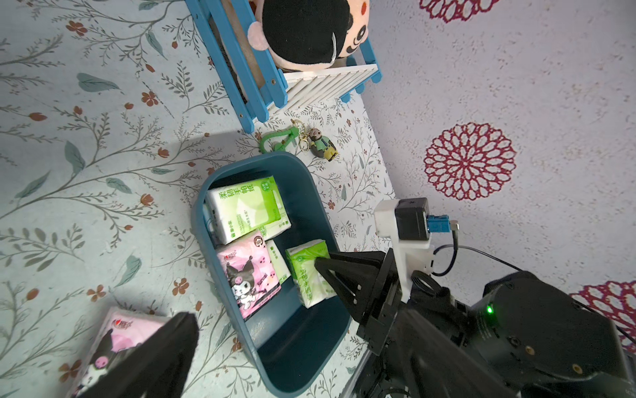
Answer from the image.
Say whether the dark teal storage box at x=290, y=337 is left of the gripper. -> Yes.
I need to line up with the green-and-white tissue pack at x=314, y=288. How far sideways? -> 1.6 centimeters right.
Find how much the dark teal storage box at x=290, y=337 is above or below the end effector axis, per the wrist camera. -> 21.4 centimeters down.
How far are the gripper fingertips from the pink pack at x=243, y=257? -> 15.5 centimeters.
Teleop check — nudging the hand 29 centimeters forward, would it still be short of the green-and-white tissue pack at x=314, y=288? -> No.
How much reach is still needed along the approach axis to get level with the dark teal storage box at x=290, y=337? -> 13.0 centimeters.
